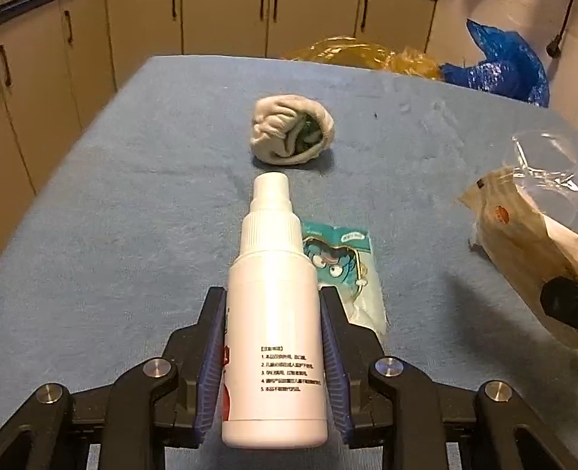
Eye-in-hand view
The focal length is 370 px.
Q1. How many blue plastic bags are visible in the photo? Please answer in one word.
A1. One

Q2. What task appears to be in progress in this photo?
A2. A gripper is grasping a white bottle on a table.

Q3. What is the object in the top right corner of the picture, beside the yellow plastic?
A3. A crumpled blue plastic bag

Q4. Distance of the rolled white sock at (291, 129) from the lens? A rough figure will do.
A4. Estimated at 26 centimetres.

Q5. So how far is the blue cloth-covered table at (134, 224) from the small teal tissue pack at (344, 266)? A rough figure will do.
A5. 13 centimetres or so.

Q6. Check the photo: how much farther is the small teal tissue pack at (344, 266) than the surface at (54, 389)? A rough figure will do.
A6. Estimated 13 centimetres.

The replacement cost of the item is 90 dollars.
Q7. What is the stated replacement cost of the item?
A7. 90 dollars

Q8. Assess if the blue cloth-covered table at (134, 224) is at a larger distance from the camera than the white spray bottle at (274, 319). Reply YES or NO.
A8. YES

